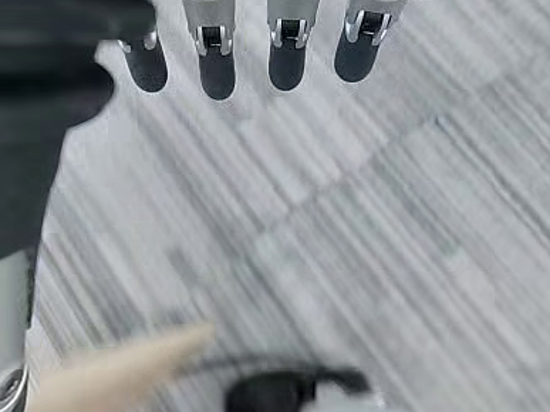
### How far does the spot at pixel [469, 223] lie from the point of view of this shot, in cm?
64.2 cm

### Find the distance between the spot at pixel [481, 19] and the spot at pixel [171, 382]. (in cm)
66.8 cm

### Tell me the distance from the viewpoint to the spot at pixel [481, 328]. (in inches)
24.5 in

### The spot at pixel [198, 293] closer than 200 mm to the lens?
No

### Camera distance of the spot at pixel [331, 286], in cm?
62.0 cm

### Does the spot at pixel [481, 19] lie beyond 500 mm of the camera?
Yes

